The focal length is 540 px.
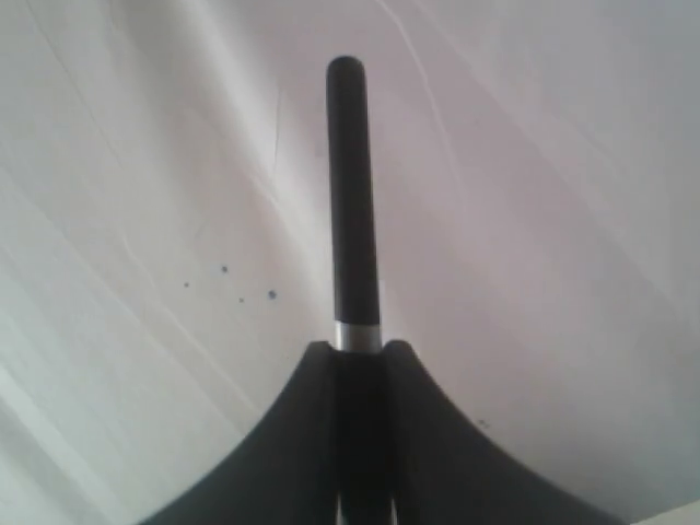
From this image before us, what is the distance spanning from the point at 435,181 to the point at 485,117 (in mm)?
69

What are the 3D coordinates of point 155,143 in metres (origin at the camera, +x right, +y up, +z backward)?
(-0.209, 0.103, -0.585)

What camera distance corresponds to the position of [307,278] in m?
0.567

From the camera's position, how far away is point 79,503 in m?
0.827

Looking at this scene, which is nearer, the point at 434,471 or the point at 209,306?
the point at 434,471

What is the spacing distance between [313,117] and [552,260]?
0.822 ft

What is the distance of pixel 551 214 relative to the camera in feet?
1.498

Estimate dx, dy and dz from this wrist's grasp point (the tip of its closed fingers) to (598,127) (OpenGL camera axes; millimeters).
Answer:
(191, 120, -299)

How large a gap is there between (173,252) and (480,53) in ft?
1.294

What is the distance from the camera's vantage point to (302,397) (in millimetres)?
93

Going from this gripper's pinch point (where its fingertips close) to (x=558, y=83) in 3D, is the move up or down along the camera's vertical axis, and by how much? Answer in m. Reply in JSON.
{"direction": "up", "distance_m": 0.154}

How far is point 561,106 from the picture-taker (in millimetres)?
425

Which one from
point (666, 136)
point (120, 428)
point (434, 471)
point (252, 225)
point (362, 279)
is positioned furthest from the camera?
point (120, 428)

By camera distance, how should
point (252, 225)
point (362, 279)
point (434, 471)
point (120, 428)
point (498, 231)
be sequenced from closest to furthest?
point (434, 471)
point (362, 279)
point (498, 231)
point (252, 225)
point (120, 428)

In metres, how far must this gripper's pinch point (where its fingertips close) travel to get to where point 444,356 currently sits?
0.431

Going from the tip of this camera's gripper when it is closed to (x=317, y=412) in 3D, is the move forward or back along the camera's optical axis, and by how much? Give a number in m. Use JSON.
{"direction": "back", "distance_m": 0.032}

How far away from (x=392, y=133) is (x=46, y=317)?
54.5 centimetres

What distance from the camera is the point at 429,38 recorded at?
17.46 inches

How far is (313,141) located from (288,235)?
10.5 cm

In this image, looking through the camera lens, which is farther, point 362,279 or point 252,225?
point 252,225

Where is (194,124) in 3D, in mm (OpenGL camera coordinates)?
(-161, 119, -560)

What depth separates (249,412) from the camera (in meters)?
0.649

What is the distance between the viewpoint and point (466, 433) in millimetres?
80

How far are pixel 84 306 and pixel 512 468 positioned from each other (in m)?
0.725

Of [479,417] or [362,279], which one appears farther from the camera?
[479,417]

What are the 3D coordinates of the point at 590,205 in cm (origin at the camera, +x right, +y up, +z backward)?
(19.6, 2.8, -44.2)

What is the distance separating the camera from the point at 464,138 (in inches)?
18.25
